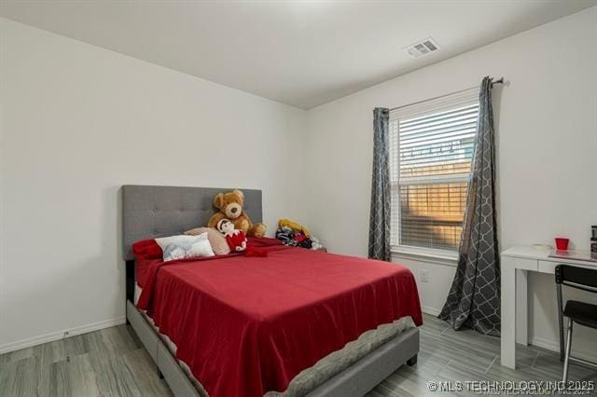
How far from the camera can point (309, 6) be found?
2.00 meters

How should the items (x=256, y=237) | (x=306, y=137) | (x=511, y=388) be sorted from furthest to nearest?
1. (x=306, y=137)
2. (x=256, y=237)
3. (x=511, y=388)

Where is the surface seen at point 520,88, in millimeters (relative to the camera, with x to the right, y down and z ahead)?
(1787, -892, 2316)

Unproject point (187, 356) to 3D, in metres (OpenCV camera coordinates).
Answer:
(-0.57, 0.81, 1.47)

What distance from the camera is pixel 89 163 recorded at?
2467 millimetres

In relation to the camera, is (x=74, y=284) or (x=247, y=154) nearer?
(x=74, y=284)

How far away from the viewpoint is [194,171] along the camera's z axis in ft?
10.1

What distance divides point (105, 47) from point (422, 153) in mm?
3144

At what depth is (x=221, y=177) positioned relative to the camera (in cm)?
330

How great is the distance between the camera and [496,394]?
168cm

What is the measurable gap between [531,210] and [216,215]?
2812mm

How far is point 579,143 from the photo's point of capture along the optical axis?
2.06 metres

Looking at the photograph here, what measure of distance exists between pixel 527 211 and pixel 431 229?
2.75ft

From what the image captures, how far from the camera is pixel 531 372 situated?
6.15 feet

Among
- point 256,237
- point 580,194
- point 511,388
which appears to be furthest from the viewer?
point 256,237

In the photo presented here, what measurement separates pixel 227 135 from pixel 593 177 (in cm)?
325

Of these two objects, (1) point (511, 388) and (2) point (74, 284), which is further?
(2) point (74, 284)

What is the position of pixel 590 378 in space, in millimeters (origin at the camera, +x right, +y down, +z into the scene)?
(1833, 1135, 1806)

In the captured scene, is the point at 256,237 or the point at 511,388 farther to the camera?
the point at 256,237

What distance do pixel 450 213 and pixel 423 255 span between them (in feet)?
1.62

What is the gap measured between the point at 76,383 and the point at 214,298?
116cm

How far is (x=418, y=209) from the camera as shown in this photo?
3.05 meters

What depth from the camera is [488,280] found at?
2.37 meters
